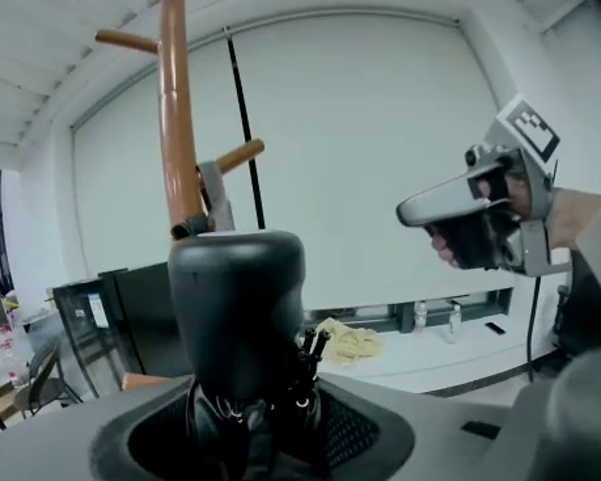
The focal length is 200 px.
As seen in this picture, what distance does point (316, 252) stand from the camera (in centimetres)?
111.8

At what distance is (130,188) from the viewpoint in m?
1.145

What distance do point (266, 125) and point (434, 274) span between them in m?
1.278

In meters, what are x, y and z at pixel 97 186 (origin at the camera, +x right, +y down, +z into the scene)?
(-1.675, -0.559, 1.151)

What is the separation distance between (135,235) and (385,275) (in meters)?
1.721

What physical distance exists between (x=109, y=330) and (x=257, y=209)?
3.037ft

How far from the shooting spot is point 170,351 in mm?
591

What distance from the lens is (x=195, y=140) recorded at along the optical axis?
1110 millimetres

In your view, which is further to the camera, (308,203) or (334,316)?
(334,316)

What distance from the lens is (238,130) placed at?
43.21 inches

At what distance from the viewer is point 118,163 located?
113.5cm

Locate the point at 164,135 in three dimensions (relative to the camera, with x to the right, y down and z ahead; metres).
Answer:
(-0.118, -0.103, 0.148)

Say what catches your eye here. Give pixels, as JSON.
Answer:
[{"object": "folded black umbrella", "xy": [236, 316]}]

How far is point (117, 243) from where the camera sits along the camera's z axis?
3.853 feet

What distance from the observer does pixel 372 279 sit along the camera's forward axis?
1111 mm

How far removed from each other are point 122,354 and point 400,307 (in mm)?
1429

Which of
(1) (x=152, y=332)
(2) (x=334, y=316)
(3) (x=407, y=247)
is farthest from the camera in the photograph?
(2) (x=334, y=316)
